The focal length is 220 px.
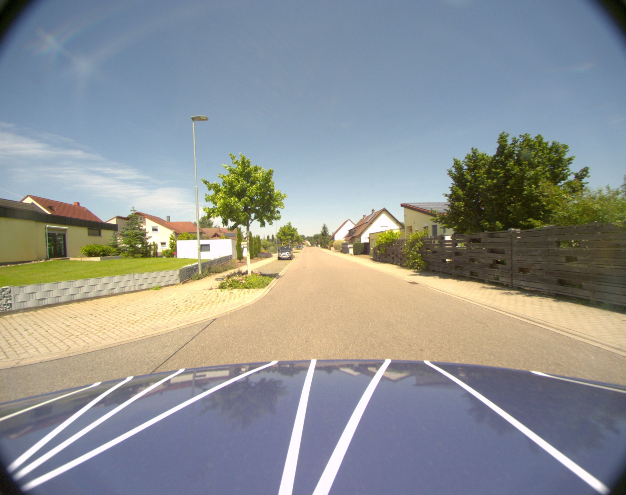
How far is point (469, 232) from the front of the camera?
28.3ft

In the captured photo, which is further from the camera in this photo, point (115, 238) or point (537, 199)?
point (115, 238)

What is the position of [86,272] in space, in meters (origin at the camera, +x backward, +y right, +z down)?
(-11.97, -12.42, 1.24)

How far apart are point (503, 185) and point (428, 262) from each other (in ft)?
17.0

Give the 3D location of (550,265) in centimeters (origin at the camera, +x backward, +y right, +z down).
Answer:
(-580, 625, 41)

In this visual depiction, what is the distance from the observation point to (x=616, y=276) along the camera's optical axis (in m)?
4.57

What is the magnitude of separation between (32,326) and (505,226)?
1383cm

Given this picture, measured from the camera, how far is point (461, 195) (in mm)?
8397

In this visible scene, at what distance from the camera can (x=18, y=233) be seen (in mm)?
13329

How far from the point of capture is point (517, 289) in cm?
673

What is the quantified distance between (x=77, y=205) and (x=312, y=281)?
50.3 meters

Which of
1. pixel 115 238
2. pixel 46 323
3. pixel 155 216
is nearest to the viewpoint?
pixel 46 323

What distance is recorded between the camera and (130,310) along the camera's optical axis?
6.30 metres

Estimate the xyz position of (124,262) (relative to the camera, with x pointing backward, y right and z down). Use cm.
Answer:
(-1641, -1421, 91)

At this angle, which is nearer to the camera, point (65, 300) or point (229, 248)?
point (65, 300)

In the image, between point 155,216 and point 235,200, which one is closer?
point 235,200

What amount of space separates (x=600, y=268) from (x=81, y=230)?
29.1m

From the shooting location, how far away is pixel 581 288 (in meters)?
5.30

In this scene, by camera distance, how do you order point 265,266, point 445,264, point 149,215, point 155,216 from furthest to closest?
point 155,216
point 149,215
point 265,266
point 445,264

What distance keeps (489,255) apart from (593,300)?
310cm

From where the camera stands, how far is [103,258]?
16.0m

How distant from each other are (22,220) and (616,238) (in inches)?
1012

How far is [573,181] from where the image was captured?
22.3 ft
